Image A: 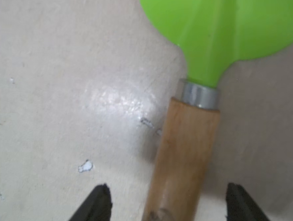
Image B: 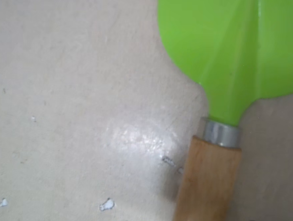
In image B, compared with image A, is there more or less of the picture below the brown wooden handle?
less
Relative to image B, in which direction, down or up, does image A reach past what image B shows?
down
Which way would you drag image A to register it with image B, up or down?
down
